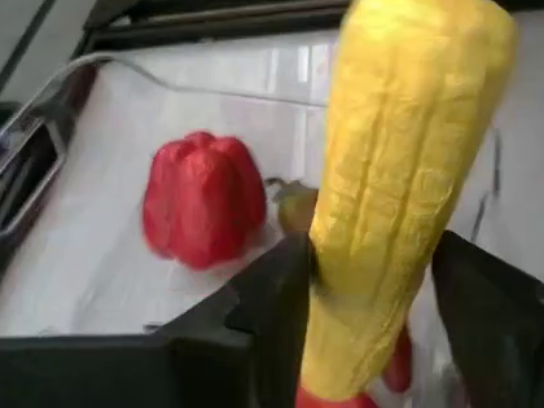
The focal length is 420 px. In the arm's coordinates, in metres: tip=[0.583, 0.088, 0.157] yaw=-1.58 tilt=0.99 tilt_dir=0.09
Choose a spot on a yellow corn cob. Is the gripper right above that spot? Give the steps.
Yellow corn cob: at (400, 148)
Where the gripper would land: (371, 251)
Error right in the image ≈ 0.008 m
Error up in the image ≈ 0.004 m
Image right, in the arm's axes = (cos(yaw), sin(yaw)) = (cos(-1.58), sin(-1.58)) = (-0.009, -1.000)
Image up, in the arm's axes = (-sin(yaw), cos(yaw)) = (1.000, -0.009)
Move = error right × image right + error up × image up = 0.008 × (-0.009, -1.000) + 0.004 × (1.000, -0.009) = (0.004, -0.008) m
Goal = tip + move = (0.583, 0.088) + (0.004, -0.008) = (0.587, 0.080) m
Length of the move = √(0.004² + (-0.008)²) = 0.009 m
Lined up (within 0.02 m)? 0.009 < 0.02, so yes
